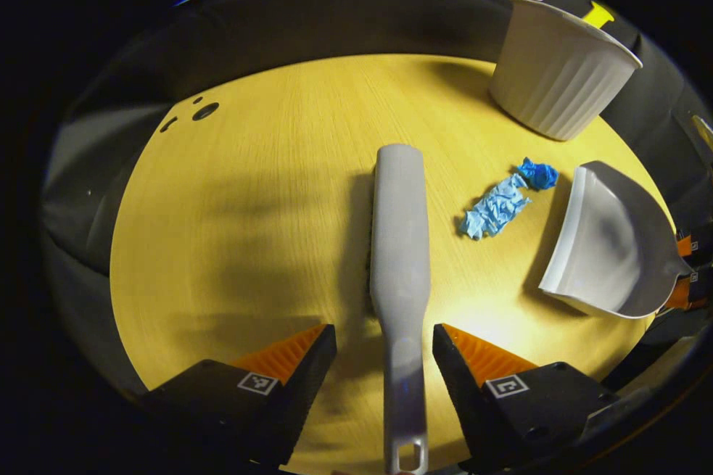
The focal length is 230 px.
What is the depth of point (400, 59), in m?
0.291
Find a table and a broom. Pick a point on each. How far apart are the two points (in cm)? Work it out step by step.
Table: at (228, 234), depth ≈ 17.0 cm
Broom: at (399, 250), depth ≈ 12.1 cm
Offset across the image ≈ 14.5 cm
Depth offset = 17.0 - 12.1 = 4.9 cm
Distance = √(offset across the image² + depth offset²) = √(14.5² + 4.9²) = 15.3 cm
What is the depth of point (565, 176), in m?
0.223
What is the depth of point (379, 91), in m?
0.248
